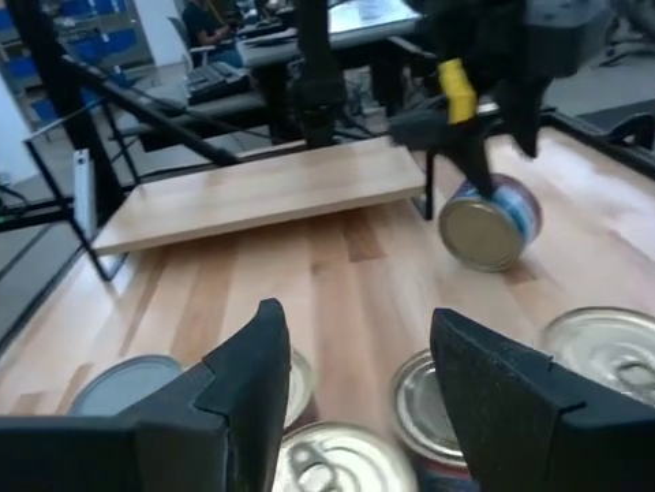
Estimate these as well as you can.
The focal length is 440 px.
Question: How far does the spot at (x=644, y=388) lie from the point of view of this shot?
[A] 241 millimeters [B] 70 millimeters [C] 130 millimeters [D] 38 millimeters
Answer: A

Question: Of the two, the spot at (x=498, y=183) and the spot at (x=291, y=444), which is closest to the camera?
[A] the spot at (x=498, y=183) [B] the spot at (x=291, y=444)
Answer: B

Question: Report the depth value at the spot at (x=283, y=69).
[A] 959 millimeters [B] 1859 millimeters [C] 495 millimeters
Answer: A

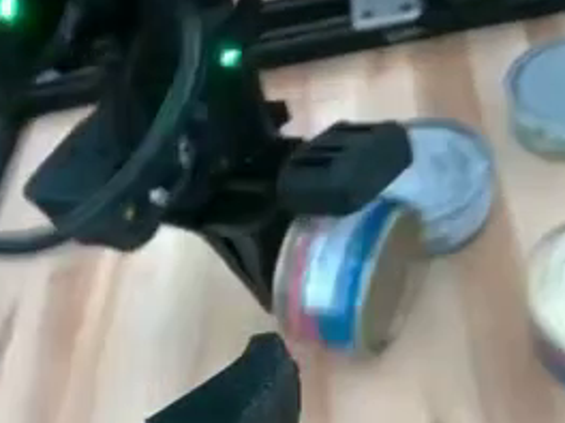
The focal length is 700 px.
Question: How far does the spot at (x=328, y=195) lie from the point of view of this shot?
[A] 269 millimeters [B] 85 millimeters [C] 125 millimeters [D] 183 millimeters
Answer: A

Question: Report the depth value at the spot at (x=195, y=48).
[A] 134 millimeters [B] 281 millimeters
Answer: B

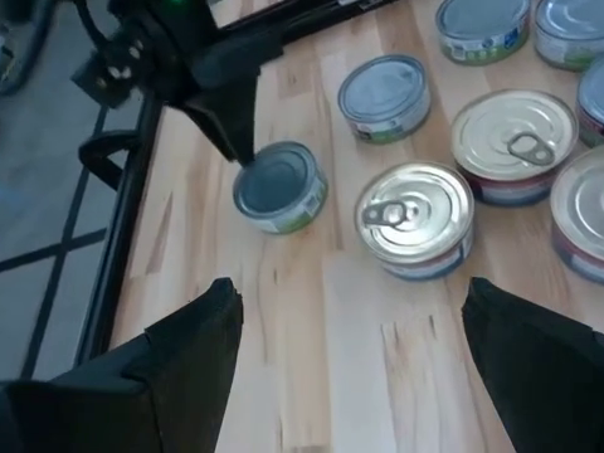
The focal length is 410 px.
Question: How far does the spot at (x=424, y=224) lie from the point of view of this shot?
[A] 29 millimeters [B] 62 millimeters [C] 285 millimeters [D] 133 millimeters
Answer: C

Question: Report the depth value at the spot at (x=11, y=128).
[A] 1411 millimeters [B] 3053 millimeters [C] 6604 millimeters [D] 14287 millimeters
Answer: B

